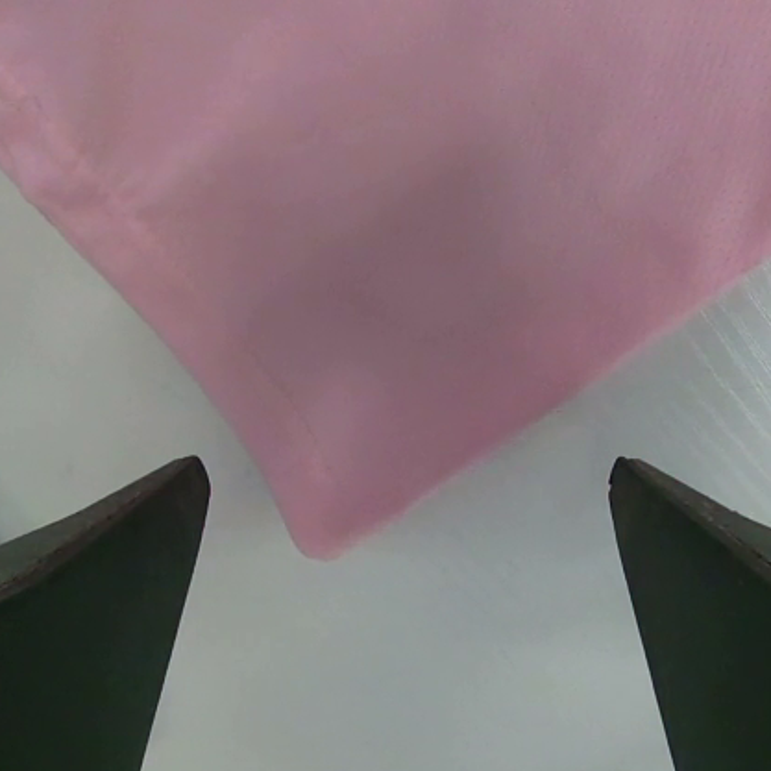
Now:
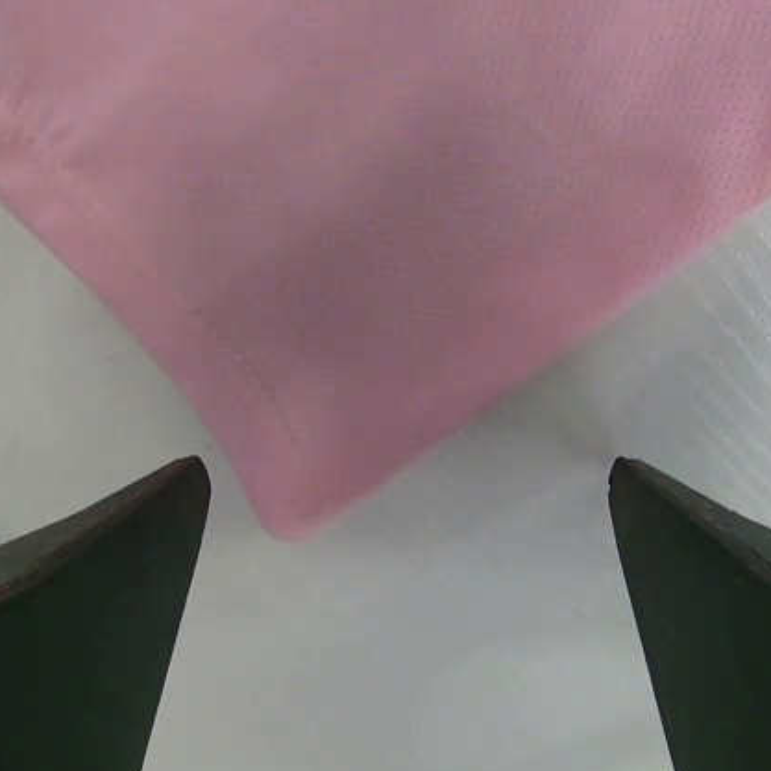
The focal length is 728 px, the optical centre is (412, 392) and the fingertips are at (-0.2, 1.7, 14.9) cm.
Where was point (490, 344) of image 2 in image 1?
[506, 388]
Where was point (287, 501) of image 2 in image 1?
[319, 524]
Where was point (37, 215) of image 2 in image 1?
[106, 259]
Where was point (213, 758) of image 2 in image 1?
[227, 765]
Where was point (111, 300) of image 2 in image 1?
[167, 335]
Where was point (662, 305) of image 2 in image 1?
[661, 356]
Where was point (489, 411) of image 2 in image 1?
[505, 447]
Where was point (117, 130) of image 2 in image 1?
[183, 188]
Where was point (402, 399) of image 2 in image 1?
[425, 433]
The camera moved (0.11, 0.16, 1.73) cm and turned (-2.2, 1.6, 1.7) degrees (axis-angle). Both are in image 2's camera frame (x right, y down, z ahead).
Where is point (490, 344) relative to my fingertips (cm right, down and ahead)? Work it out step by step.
Same point in image 1: (506, 388)
Lens distortion: small, but the shift is too small to rely on once the turn is undone
Depth ≈ 14.9 cm
Right of the camera = (x - centre x) × depth / focal length = (490 - 412) × 14.9 / 728 = 1.6 cm
Down from the camera = (y - centre y) × depth / focal length = (344 - 392) × 14.9 / 728 = -1.0 cm
Offset = (right, down, depth) - fingertips = (1.6, -1.0, 14.9) - (-0.2, 1.7, 14.9) = (1.8, -2.7, 0.0) cm
If I closed now, would that point be between the fingertips? no
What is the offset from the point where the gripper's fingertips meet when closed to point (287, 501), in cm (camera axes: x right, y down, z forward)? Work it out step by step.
Same point in image 1: (319, 524)
Lens distortion: small
With the camera's turn undone = (319, 524) rotated by (2.2, -1.6, -1.7) degrees = (302, 499)
Parallax in x = 302 - 287 = 15 px
Pixels from centre = 302 - 412 = -110 px
Depth = (focal length × move right - pixels from centre × move ahead) / parallax = (728 × 0.11 - (-110) × 1.73) / 15 = (80.08 - (-190.3)) / 15 = 270.38 / 15 = 18.0 cm
Right of the camera = (x - centre x) × depth / focal length = (287 - 412) × 18.0 / 728 = -3.1 cm
Down from the camera = (y - centre y) × depth / focal length = (501 - 392) × 18.0 / 728 = 2.7 cm
Offset = (right, down, depth) - fingertips = (-3.1, 2.7, 18.0) - (-0.2, 1.7, 14.9) = (-2.9, 1.0, 3.1) cm
If I closed now, would that point be between the fingertips? no
